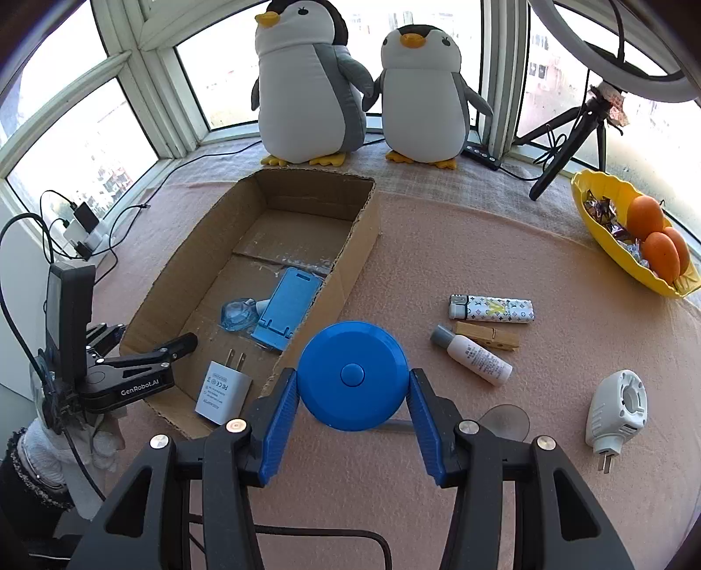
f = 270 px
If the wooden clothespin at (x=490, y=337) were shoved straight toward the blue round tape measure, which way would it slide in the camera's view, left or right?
left
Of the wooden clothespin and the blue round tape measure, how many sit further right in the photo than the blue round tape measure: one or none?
one
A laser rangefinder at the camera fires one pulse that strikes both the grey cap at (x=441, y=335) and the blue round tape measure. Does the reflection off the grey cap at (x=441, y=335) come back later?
yes
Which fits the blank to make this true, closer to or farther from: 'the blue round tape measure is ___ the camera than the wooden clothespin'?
closer to
